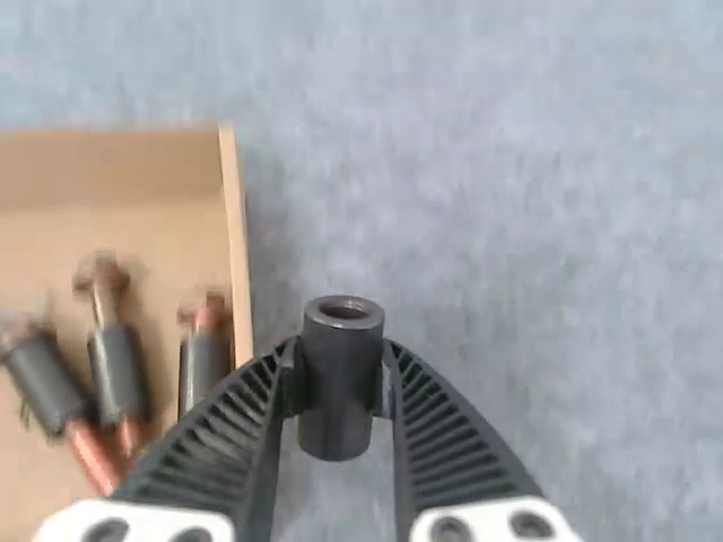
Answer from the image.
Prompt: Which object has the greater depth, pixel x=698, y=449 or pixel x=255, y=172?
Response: Pixel x=255, y=172

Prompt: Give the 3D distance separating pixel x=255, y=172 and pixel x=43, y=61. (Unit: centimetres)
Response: Approximately 15cm

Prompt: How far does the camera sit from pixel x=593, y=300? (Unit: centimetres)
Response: Approximately 23cm

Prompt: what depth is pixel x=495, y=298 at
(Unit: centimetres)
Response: Approximately 23cm

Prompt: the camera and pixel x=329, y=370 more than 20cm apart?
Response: No

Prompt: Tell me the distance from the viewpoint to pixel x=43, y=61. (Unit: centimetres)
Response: Approximately 30cm

